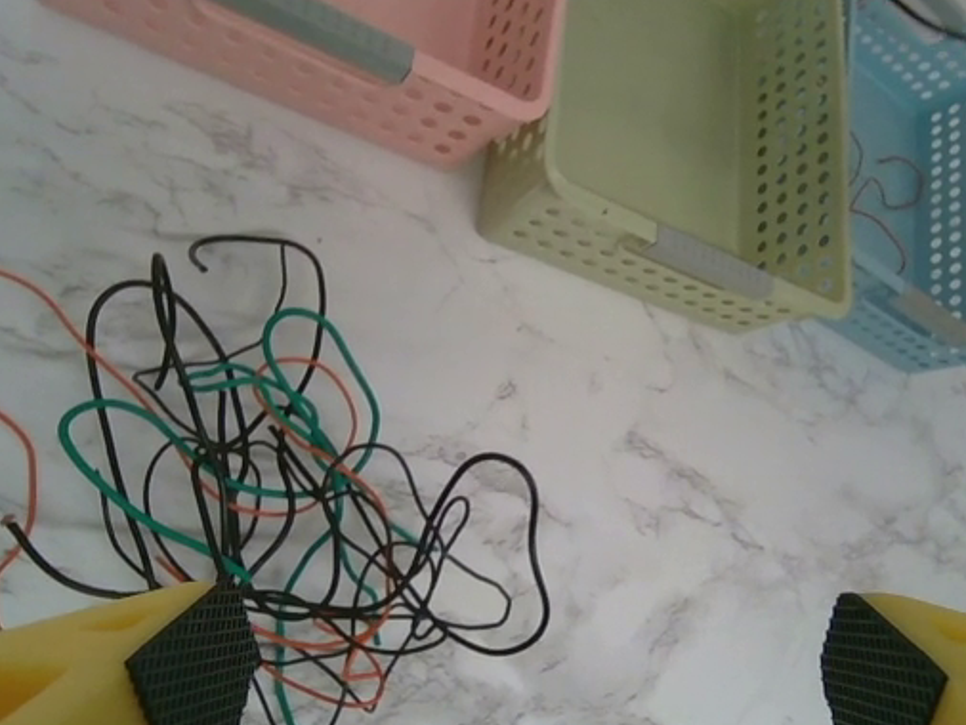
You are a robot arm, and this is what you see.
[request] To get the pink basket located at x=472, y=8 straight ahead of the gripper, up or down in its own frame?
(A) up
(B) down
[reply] A
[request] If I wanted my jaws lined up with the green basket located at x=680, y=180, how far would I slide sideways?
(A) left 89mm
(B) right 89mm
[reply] B
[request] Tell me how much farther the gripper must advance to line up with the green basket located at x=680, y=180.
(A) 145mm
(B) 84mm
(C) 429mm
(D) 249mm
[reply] C
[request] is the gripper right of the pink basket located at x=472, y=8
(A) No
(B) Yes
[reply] B
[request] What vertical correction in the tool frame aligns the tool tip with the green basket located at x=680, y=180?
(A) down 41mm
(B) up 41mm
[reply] A
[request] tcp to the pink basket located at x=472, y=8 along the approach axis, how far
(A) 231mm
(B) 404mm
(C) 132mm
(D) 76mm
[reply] B
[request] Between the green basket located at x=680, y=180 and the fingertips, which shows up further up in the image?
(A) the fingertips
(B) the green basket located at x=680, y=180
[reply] B
